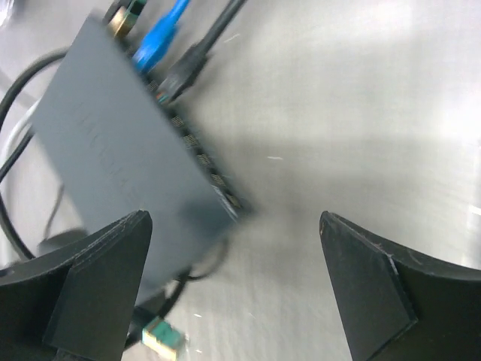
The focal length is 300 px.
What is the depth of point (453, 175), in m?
0.15
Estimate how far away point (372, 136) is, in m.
0.16
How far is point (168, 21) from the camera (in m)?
0.17
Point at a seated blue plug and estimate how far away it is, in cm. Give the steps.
Location: (161, 34)
Edge pixels: (153, 27), (171, 41)
Apparent size = √((171 - 153)² + (41 - 27)²) = 23 px
Physical size ≈ 1.3 cm
Depth = focal length × physical size / apparent size = 300 × 1.3 / 23 = 17.0 cm
